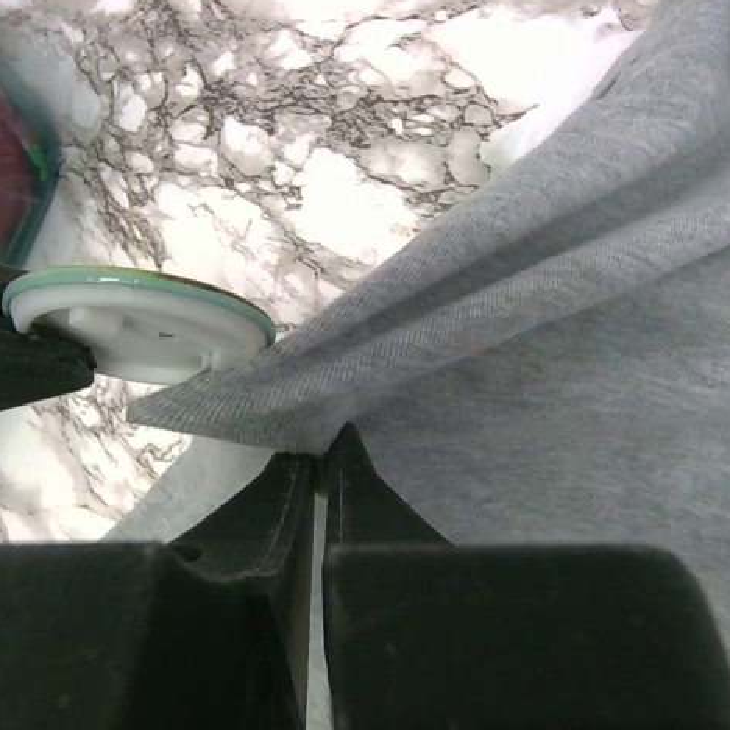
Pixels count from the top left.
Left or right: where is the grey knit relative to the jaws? right
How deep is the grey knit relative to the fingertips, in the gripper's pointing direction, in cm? 4.5
